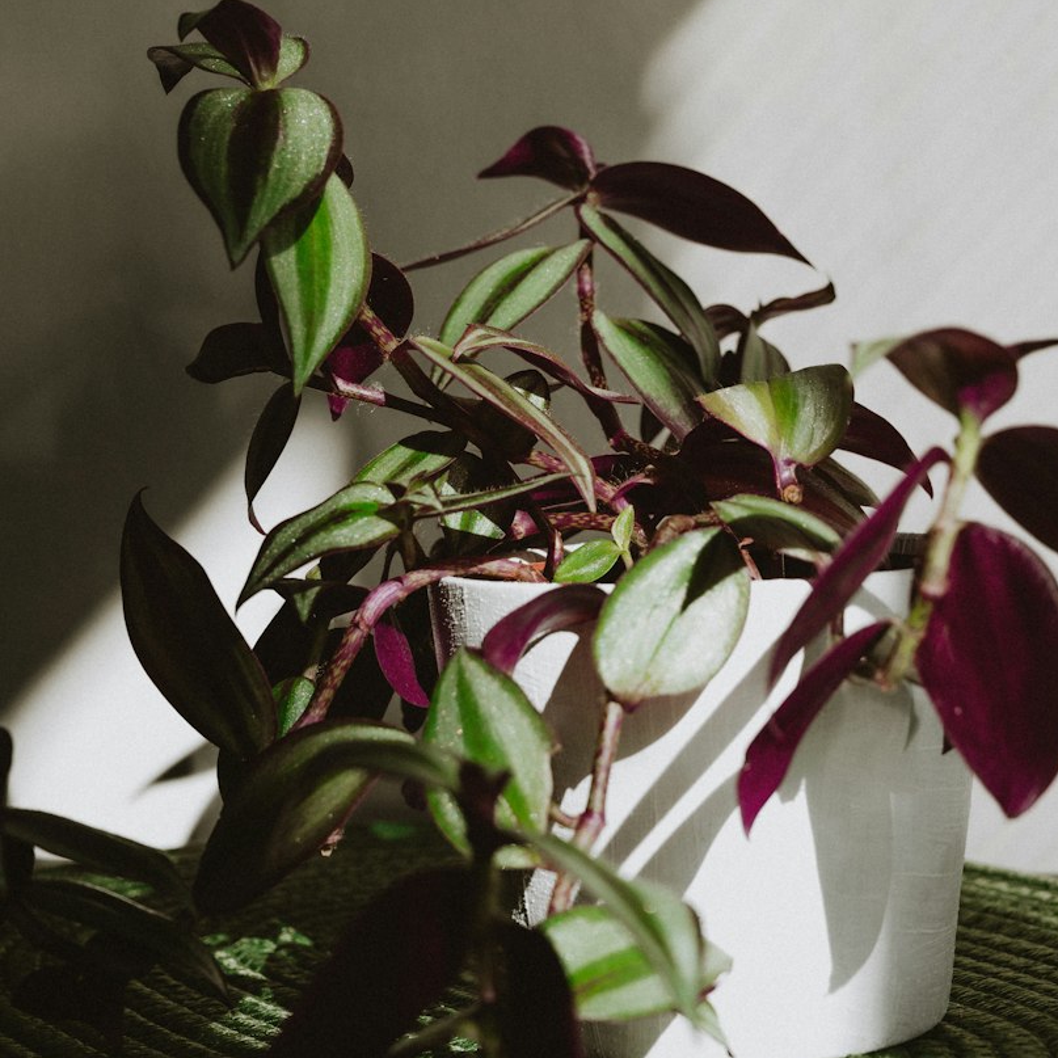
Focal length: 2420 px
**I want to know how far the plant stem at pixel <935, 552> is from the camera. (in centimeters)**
50.2 cm.

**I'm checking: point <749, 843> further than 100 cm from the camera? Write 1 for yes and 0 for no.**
0

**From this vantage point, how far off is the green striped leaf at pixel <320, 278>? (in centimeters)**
55.8 cm.

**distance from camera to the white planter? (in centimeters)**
55.3 cm.

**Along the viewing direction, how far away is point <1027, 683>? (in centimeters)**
50.5 cm.

